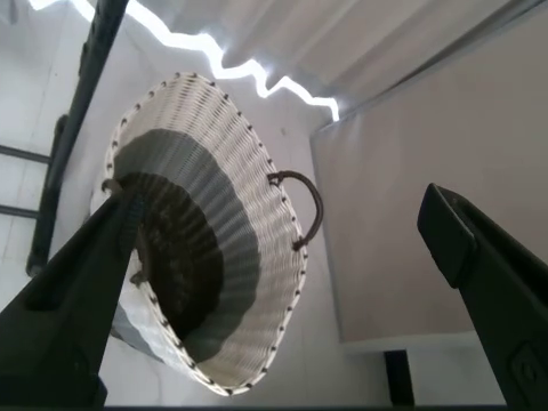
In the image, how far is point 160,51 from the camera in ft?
3.736

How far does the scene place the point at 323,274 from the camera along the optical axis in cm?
129.3

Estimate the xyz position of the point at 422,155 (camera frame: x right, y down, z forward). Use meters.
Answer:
(0.454, -0.154, 1.161)

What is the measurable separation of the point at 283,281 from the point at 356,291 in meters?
0.627

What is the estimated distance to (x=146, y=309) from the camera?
50.0 centimetres

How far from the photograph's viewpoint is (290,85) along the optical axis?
148.4cm

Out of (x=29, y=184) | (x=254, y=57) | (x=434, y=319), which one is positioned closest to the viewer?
(x=29, y=184)

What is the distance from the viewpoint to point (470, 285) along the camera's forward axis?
0.542 feet

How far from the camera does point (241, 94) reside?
1.330m

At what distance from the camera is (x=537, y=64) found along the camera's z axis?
3.189 ft

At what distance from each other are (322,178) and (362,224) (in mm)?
263

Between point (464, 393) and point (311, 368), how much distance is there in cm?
43.7

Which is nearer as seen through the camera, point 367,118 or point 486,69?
point 486,69

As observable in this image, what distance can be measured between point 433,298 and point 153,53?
110.2cm

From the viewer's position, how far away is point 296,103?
1.512m

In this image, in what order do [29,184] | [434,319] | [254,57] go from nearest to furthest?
[29,184]
[434,319]
[254,57]

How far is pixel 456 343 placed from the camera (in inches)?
38.79

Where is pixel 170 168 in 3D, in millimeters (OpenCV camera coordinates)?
(-242, -87, 843)

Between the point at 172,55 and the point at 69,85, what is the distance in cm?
35.9

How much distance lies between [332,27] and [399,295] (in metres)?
0.874

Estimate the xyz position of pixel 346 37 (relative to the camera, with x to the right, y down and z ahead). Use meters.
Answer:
(0.241, -0.572, 1.258)

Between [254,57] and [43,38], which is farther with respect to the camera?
[254,57]
